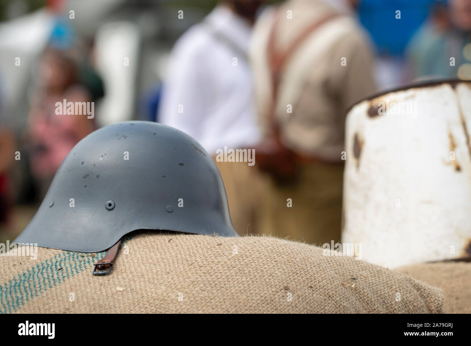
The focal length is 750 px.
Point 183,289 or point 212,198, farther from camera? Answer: Point 212,198.
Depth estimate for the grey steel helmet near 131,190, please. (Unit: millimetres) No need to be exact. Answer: Approx. 979mm.
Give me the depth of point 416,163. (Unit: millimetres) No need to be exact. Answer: Approx. 1117mm.
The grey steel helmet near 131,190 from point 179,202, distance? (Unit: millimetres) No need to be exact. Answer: Approx. 65mm.
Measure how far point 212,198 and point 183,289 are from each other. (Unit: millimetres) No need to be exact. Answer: Approx. 202mm.
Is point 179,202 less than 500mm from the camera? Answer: Nope.
